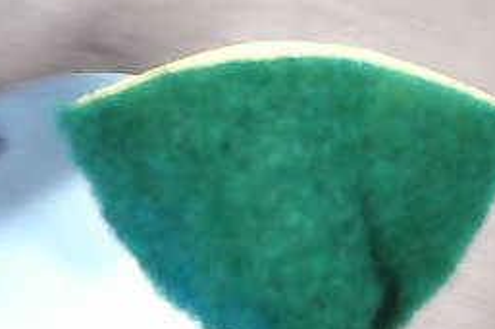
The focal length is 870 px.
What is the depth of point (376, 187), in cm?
11.2
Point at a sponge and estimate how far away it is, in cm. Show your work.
Position in the image: (295, 187)
Edges: (144, 75), (434, 287)
Size in pixels = √((434 - 144)² + (287 - 75)²) = 359 px
Actual size ≈ 4.8 cm
Depth = focal length × actual size / size in pixels = 870 × 4.8 / 359 = 11.6 cm
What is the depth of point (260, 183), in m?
0.108
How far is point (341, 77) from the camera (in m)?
0.113
